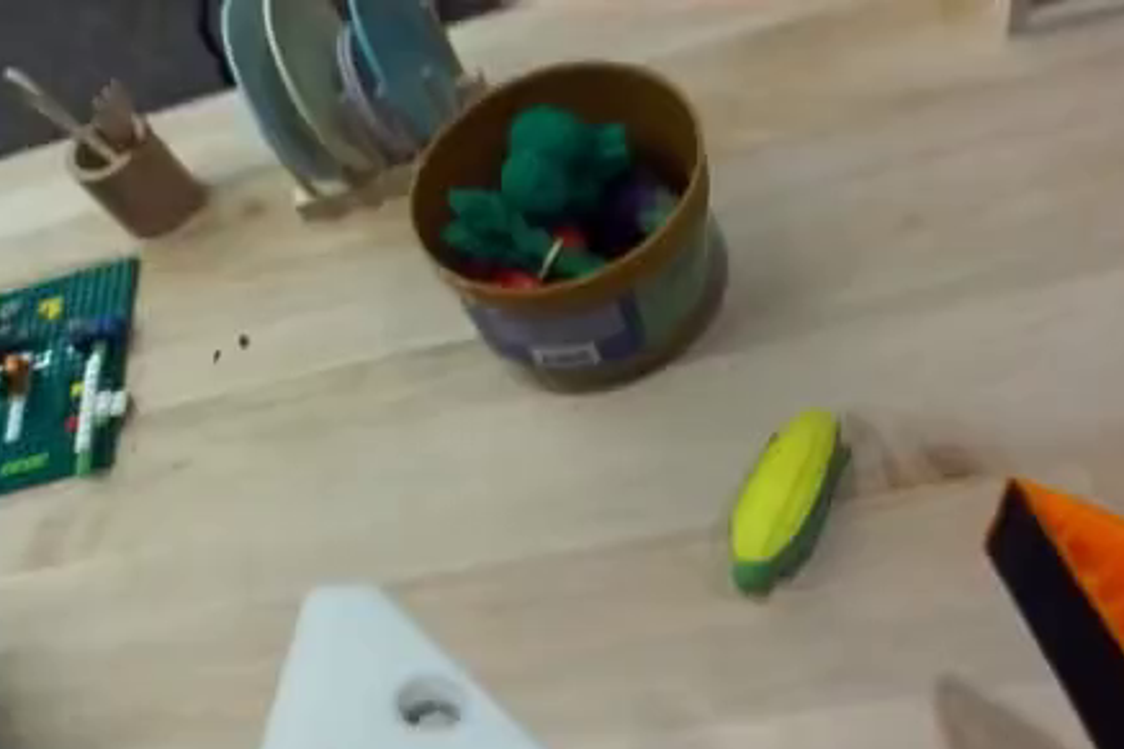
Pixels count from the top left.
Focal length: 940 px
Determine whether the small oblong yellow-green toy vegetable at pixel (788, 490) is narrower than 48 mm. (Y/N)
Y
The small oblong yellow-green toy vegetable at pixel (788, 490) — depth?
39.8 cm
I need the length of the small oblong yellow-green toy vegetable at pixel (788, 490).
9.0 cm
